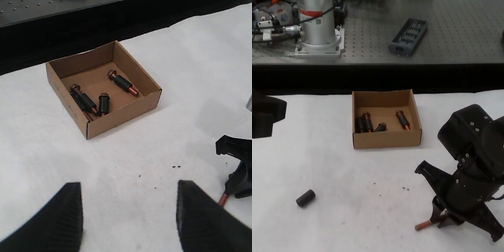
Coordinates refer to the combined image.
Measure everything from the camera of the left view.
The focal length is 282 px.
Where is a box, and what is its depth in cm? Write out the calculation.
Location: (123, 113)
Endpoints: (63, 103), (141, 66)
Span in pixels = √((141 − 63)² + (103 − 66)²) = 86 px
Actual span ≈ 15.6 cm
Depth = focal length × actual span ÷ span in pixels = 282 × 15.6 ÷ 86 = 51.2 cm
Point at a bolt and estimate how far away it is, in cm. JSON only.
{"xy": [223, 198], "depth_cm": 43.1}
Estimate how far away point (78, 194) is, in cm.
10.9
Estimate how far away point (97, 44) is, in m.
0.637
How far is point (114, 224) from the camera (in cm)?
39.0
